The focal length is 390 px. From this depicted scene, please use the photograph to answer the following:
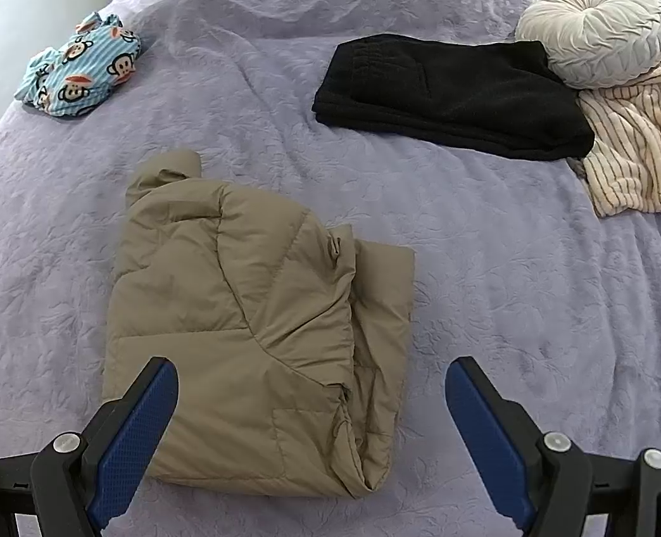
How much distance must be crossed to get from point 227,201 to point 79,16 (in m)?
3.254

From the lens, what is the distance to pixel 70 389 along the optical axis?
1.183ft

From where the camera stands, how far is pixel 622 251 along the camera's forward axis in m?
0.447

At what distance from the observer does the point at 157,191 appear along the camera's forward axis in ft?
1.205

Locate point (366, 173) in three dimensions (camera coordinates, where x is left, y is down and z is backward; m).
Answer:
(-0.050, -0.130, -0.518)

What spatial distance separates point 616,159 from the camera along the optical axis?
1.631 feet

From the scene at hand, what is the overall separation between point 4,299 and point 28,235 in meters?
0.116

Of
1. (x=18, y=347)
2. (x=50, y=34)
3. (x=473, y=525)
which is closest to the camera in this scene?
(x=473, y=525)

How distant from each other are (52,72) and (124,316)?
0.687m

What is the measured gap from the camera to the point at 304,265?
306 mm

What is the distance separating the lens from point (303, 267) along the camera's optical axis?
0.304 meters

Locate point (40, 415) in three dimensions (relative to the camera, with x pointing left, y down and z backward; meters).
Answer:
(0.344, 0.181, -0.341)

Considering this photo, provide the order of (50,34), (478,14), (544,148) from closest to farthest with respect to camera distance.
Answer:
(544,148), (478,14), (50,34)

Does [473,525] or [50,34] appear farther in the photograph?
[50,34]

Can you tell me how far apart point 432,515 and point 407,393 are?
0.414 feet

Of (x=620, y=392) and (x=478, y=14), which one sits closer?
(x=620, y=392)

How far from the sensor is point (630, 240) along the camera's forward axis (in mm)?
453

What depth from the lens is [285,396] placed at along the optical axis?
26.5 cm

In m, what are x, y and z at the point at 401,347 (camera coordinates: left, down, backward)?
(-0.059, 0.066, -0.312)

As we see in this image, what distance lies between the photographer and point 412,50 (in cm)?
58.7

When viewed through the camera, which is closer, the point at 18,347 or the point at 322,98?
the point at 18,347

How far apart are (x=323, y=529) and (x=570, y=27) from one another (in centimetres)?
85.9

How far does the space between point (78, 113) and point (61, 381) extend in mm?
578
